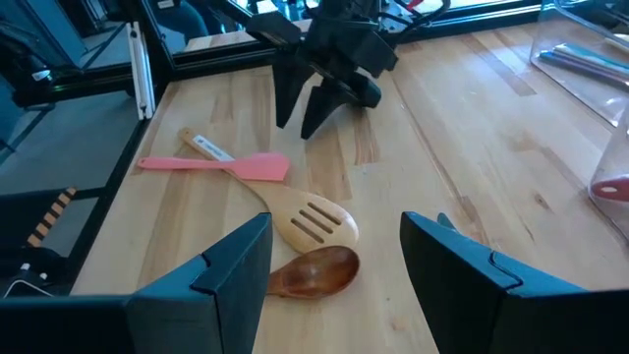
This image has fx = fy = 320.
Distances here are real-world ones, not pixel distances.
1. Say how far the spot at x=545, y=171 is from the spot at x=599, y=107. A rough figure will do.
Best guess: 140 millimeters.
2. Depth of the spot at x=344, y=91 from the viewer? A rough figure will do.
383 millimeters or so.
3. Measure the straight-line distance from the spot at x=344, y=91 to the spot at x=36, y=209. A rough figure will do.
Roughly 1889 millimeters in a straight line.
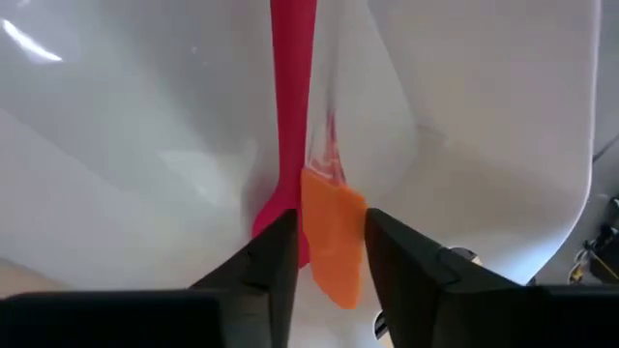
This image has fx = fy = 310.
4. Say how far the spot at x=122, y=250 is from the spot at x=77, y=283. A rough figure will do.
Best guess: 21 millimeters.
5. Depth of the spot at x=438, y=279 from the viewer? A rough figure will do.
62 millimeters or so.
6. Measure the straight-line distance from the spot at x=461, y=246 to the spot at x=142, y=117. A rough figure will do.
Roughly 142 millimeters in a straight line.
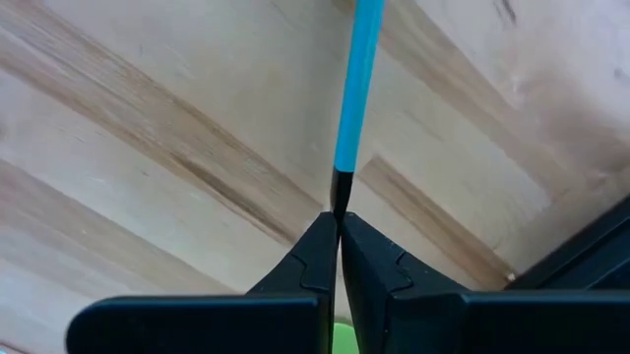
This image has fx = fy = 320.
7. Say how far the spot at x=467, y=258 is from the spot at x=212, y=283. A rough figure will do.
Best guess: 112 millimeters.
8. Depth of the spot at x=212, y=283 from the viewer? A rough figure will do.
140 millimeters or so.
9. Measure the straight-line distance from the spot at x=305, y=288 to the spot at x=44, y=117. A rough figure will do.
Roughly 111 millimeters in a straight line.
